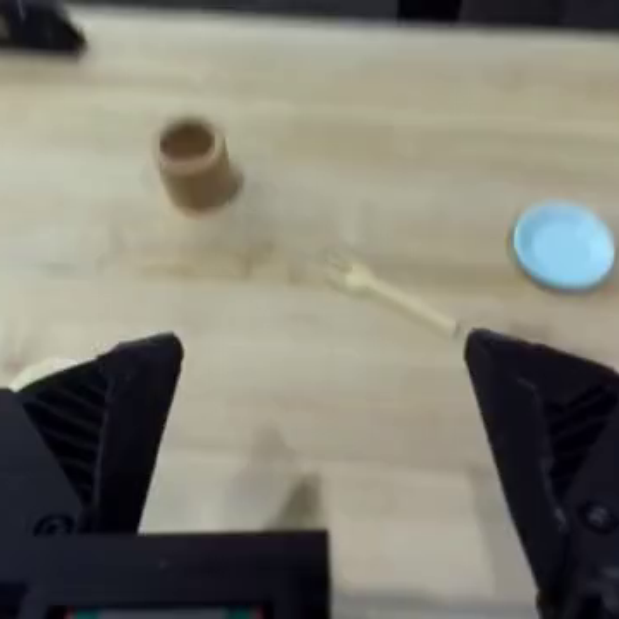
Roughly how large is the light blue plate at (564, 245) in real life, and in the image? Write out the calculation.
True size ~ 8.5 cm
Edges: (509, 245), (614, 245)
Size in the image = 614 - 509 = 105 px
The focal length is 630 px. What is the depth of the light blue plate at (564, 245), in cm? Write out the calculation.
Distance from the camera = focal length * true size / size in the image = 630 * 8.5 / 105 = 51.0 cm
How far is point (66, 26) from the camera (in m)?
0.609
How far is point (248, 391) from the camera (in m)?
0.458
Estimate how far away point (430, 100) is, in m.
0.596
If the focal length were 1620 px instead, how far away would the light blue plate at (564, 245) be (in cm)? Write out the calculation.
Distance from the camera = focal length * true size / size in the image = 1620 * 8.5 / 105 = 131.1 cm
